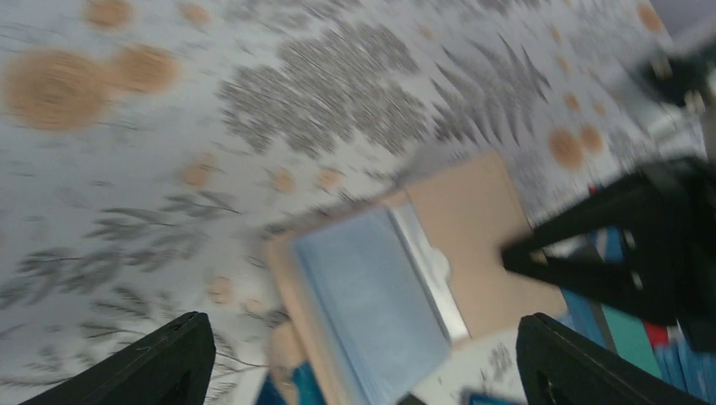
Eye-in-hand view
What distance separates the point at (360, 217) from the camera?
21.2 centimeters
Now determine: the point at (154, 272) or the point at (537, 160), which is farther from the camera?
the point at (537, 160)
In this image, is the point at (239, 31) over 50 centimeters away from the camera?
no
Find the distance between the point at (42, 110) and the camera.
17.8 centimeters
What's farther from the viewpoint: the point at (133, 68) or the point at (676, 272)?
the point at (133, 68)
